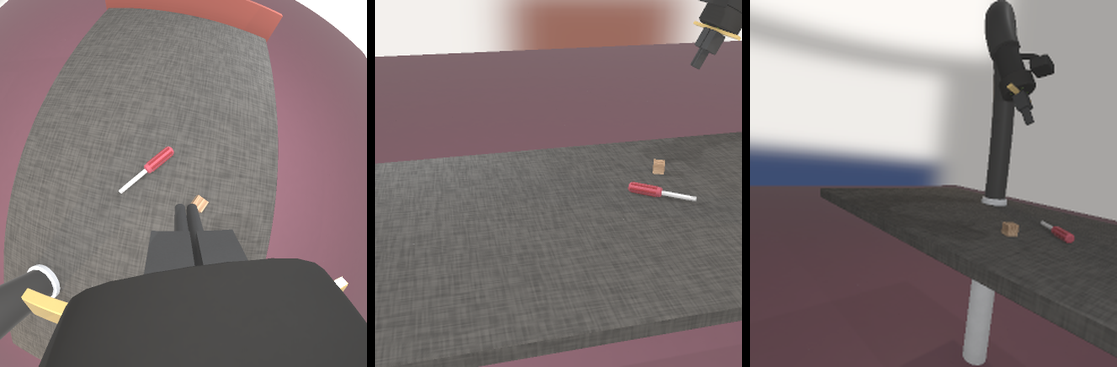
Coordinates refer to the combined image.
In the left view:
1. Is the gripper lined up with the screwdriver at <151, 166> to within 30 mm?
no
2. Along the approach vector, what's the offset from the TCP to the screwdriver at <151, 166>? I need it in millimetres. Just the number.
241
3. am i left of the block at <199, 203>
yes
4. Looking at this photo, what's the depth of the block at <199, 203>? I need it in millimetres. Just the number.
343
